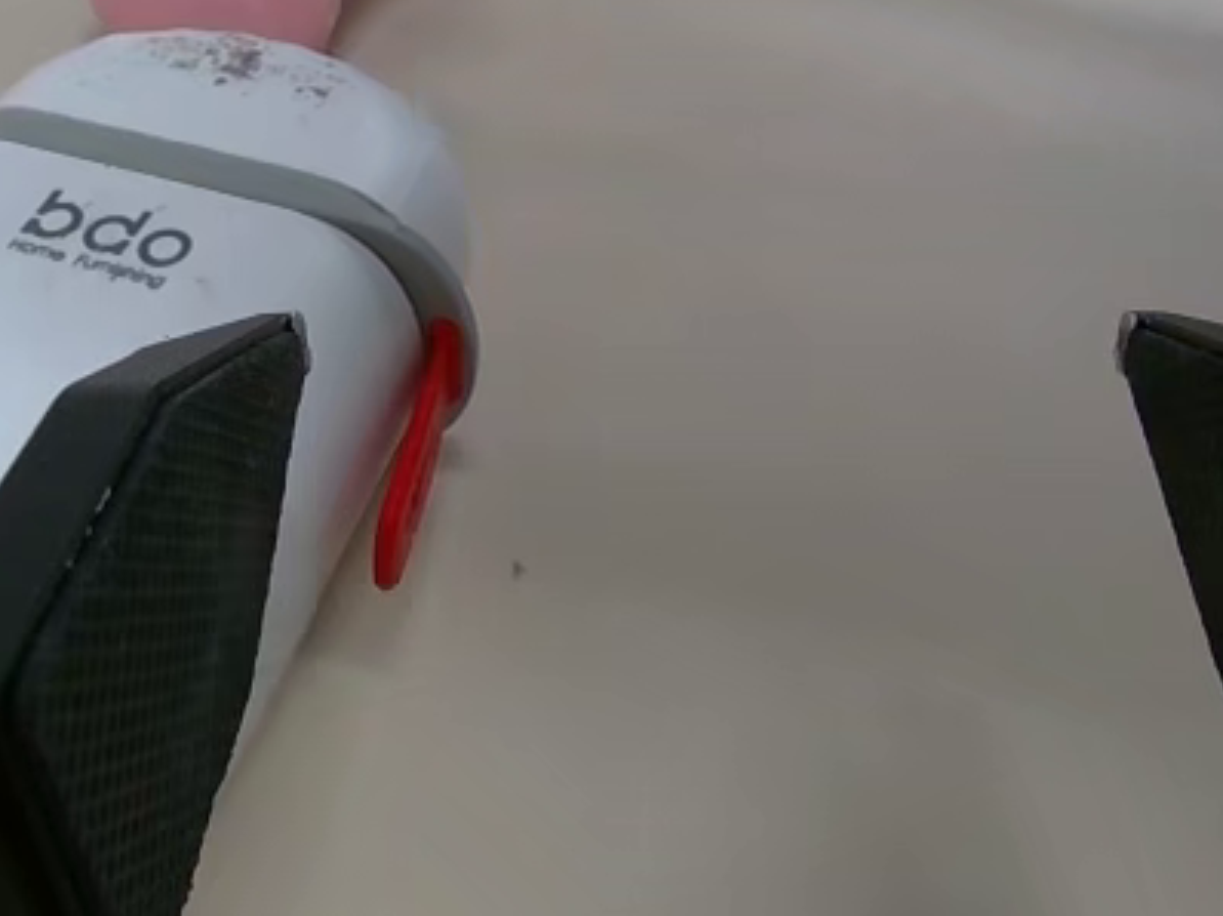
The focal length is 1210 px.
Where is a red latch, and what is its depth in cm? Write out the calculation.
Location: (410, 481)
Edge pixels: (382, 588), (453, 324)
Size in pixels = sqrt((453 - 382)^2 + (588 - 324)^2) = 273 px
Physical size: about 3.3 cm
Depth = focal length * physical size / size in pixels = 1210 * 3.3 / 273 = 14.6 cm
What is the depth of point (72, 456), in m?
0.069
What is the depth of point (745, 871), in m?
0.116
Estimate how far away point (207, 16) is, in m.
0.208
